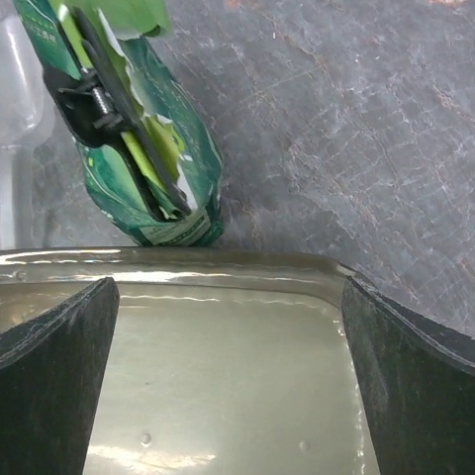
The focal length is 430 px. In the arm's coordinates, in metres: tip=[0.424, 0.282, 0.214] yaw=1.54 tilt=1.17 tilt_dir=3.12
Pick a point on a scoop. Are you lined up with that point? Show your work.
Scoop: pixel (15, 101)
Spot straight below the gripper: (236, 331)
Offset right in the picture ≈ -0.190 m
Offset up in the picture ≈ 0.197 m
Picture right, in the arm's axes = (cos(yaw), sin(yaw)) = (cos(1.54), sin(1.54)) = (0.031, 1.000)
Picture up, in the arm's axes = (-sin(yaw), cos(yaw)) = (-1.000, 0.031)
Move = offset right · picture right + offset up · picture up = -0.190 · (0.031, 1.000) + 0.197 · (-1.000, 0.031) = (-0.203, -0.184) m
New position = tip + move = (0.424, 0.282) + (-0.203, -0.184) = (0.221, 0.098) m
Distance to move = √((-0.203)² + (-0.184)²) = 0.274 m
Lined up (within 0.02 m)? 0.274 ≥ 0.02, so no
